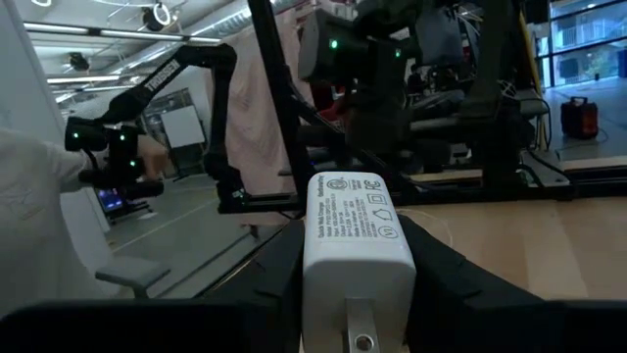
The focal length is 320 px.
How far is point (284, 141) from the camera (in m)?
0.629
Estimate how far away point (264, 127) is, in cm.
236.3
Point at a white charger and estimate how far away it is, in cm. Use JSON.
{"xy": [354, 235], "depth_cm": 8.2}
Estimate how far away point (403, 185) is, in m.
0.543
